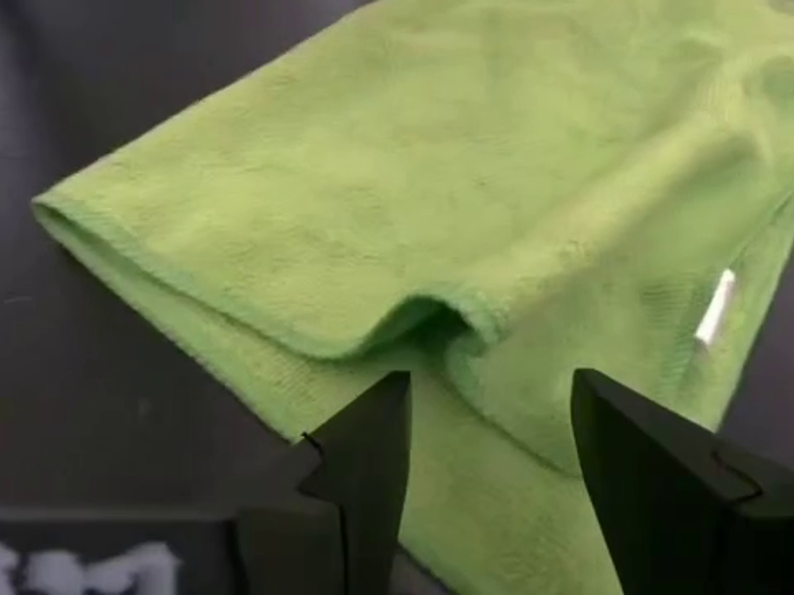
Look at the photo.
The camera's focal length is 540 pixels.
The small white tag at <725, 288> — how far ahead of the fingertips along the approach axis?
I'd say 0.058 metres.
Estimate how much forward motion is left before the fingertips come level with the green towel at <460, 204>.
That'd be 0.072 metres.
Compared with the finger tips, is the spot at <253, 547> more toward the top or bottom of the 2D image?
The spot at <253, 547> is nearer the bottom of the 2D image than the finger tips.
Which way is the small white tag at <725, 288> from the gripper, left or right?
Right, judging by the image.
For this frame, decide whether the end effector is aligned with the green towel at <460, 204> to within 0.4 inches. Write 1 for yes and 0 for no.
0
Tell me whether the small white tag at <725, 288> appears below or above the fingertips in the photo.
In the photo, the small white tag at <725, 288> is above the fingertips.
